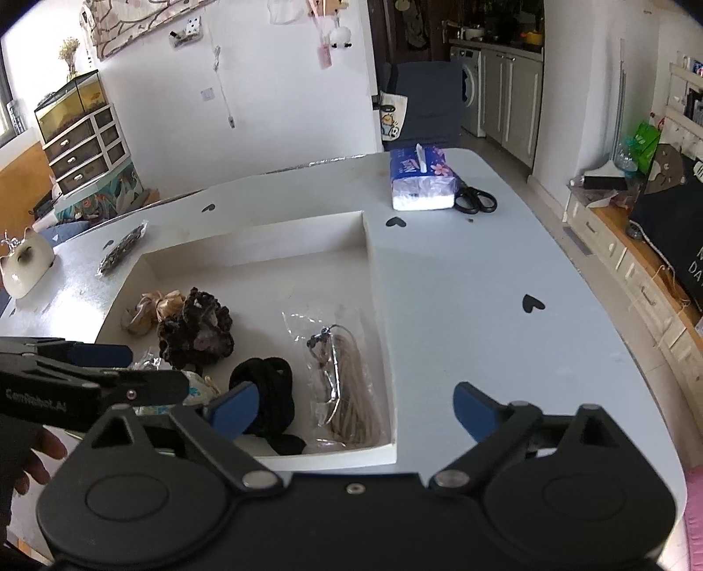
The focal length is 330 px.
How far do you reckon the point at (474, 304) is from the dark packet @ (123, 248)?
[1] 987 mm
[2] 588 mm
[2]
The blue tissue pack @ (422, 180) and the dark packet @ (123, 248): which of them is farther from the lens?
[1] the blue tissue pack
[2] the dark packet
[2]
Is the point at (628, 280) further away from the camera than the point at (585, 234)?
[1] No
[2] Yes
[1]
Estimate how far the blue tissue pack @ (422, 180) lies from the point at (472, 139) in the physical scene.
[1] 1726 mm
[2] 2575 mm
[2]
